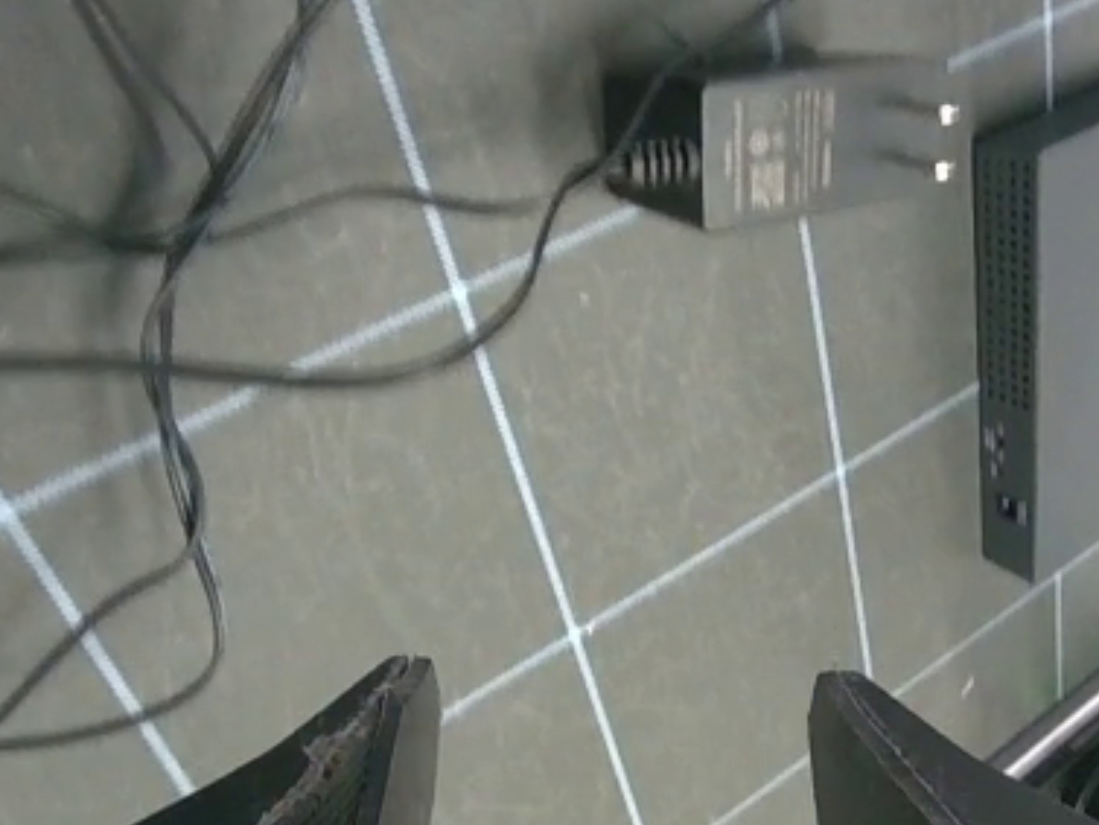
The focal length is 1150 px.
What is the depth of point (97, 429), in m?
0.24
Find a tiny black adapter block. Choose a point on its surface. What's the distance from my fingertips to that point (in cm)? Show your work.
Where the fingertips would meet: pixel (621, 683), depth ≈ 14.9 cm
Tiny black adapter block: pixel (808, 135), depth ≈ 25.8 cm
Forward = object depth - fingertip depth = 25.8 - 14.9 = 10.9 cm
Right of the fingertips ≈ 4.0 cm
Down from the fingertips ≈ -11.0 cm
Total distance = √(forward² + right² + down²) = √(10.9² + 4.0² + (-11.0)²) = 16.0 cm
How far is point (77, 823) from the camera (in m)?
0.27
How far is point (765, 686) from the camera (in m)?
0.39
